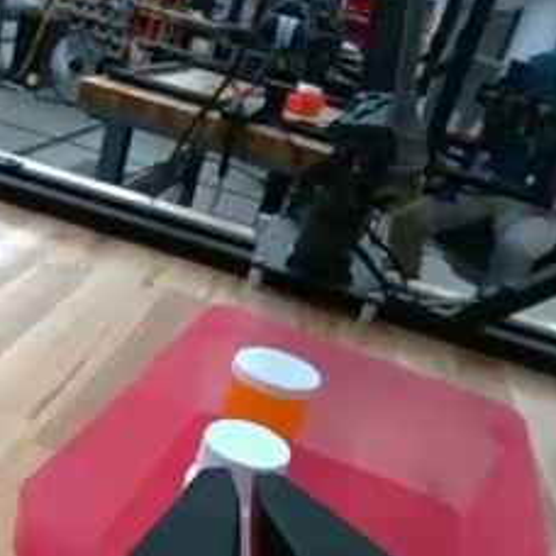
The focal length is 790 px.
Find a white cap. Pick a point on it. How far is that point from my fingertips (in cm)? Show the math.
Where the fingertips would meet: at (252, 516), depth: about 11.0 cm
White cap: at (267, 369), depth: about 39.6 cm
Ahead = object depth - fingertip depth = 39.6 - 11.0 = 28.6 cm
Right of the fingertips: about 3.4 cm
Down from the fingertips: about -2.4 cm
Total distance = sqrt(ahead^2 + right^2 + down^2) = sqrt(28.6^2 + 3.4^2 + (-2.4)^2) = 28.9 cm
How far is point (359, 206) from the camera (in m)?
0.696
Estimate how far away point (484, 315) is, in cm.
70.7
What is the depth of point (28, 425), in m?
0.425
